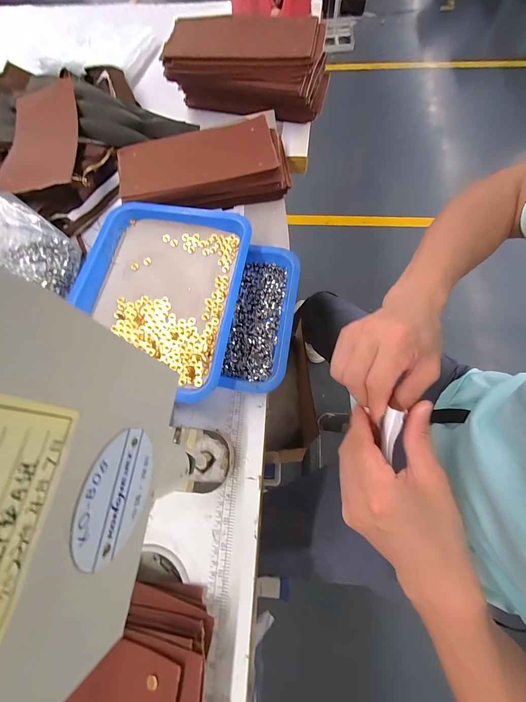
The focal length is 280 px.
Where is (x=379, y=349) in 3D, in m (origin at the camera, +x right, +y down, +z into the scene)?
(0.098, -0.001, 0.235)

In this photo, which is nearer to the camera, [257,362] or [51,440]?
[51,440]

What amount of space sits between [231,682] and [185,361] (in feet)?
1.120

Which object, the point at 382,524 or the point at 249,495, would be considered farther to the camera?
the point at 249,495

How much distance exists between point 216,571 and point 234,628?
55 millimetres

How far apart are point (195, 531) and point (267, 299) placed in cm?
31.5

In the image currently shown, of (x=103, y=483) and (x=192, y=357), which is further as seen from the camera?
(x=192, y=357)

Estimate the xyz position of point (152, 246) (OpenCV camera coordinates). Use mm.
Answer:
(-170, -162, 438)

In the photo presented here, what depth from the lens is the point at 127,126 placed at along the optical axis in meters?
0.492

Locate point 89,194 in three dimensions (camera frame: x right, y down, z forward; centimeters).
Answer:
(-28.9, -26.3, 47.6)

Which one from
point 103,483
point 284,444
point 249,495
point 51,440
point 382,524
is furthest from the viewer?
point 284,444

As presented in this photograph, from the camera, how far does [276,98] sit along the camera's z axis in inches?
18.94

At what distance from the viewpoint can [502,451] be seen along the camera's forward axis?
0.300 m

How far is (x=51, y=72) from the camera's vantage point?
1.925 feet

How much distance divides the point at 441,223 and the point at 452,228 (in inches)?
0.51

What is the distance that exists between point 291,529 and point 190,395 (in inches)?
12.12

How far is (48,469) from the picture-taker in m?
0.086

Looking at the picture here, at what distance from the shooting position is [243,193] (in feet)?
1.516

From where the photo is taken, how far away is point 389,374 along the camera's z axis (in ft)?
0.768

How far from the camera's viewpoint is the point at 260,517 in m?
0.350

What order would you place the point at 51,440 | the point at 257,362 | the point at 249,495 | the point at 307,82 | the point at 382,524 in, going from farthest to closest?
1. the point at 307,82
2. the point at 257,362
3. the point at 249,495
4. the point at 382,524
5. the point at 51,440

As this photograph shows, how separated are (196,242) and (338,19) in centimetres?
214.8

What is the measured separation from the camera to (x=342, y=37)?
5.150ft
